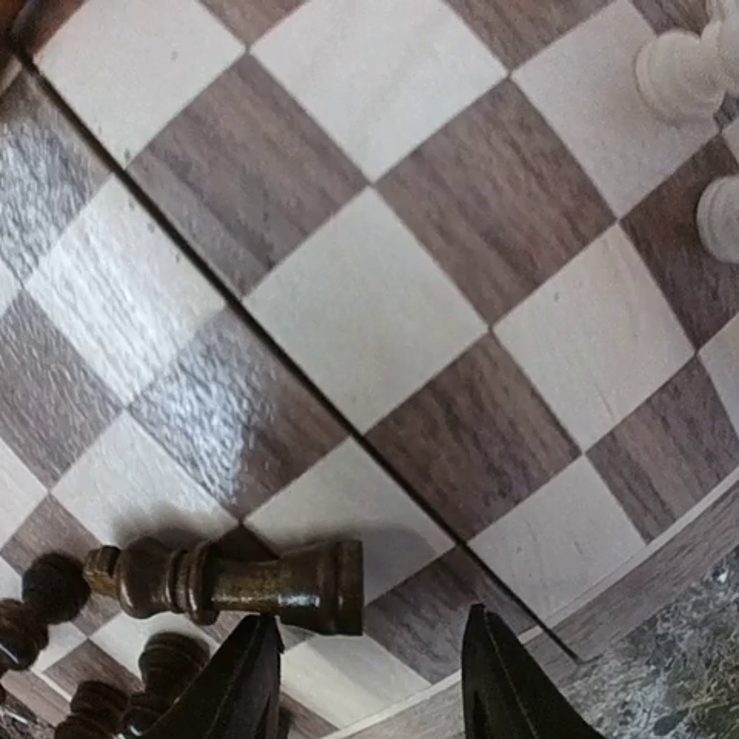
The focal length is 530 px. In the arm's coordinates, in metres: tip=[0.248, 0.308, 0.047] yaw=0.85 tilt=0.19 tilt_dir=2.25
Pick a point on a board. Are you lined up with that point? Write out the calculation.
Board: pixel (354, 330)
Where the gripper would land: (369, 610)
Error right in the image ≈ -0.002 m
Error up in the image ≈ 0.058 m
Image right, in the arm's axes = (cos(yaw), sin(yaw)) = (cos(0.85), sin(0.85)) = (0.660, 0.751)
Image up, in the arm's axes = (-sin(yaw), cos(yaw)) = (-0.751, 0.660)
Move = error right × image right + error up × image up = -0.002 × (0.660, 0.751) + 0.058 × (-0.751, 0.660) = (-0.045, 0.037) m
Goal = tip + move = (0.248, 0.308) + (-0.045, 0.037) = (0.203, 0.345) m
Length of the move = √((-0.045)² + 0.037²) = 0.058 m
Lined up (within 0.02 m)? 0.058 ≥ 0.02, so no
